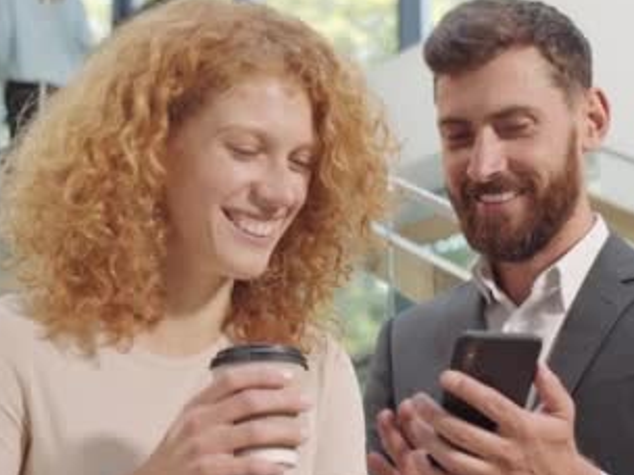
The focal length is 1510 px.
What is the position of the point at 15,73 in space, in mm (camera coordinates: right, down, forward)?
(-1136, -618, 5732)

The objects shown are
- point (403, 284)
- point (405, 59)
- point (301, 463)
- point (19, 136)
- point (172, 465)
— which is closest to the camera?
point (172, 465)

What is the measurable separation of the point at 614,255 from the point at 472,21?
405mm

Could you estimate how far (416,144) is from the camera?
321 inches

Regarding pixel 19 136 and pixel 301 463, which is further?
pixel 19 136

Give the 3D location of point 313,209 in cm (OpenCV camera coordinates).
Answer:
(0, -4, 190)

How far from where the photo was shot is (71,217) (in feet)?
5.82

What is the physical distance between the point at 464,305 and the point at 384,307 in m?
1.46

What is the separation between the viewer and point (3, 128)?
19.0ft

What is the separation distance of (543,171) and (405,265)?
1545mm

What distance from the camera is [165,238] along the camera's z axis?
5.85 feet

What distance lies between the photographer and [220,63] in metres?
1.76

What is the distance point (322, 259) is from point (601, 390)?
45 centimetres

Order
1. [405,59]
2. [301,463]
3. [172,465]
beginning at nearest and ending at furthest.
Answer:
[172,465]
[301,463]
[405,59]

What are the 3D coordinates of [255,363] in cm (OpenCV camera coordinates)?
(-6, 12, 146)

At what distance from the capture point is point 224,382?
4.79 ft

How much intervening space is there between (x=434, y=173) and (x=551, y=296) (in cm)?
581

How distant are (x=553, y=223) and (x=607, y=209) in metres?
2.79

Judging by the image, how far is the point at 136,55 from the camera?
5.92 ft

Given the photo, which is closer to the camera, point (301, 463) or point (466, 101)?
point (301, 463)

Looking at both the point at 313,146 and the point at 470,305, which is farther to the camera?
the point at 470,305

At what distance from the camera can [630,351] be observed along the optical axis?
2065 millimetres

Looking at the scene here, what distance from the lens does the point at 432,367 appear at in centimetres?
224
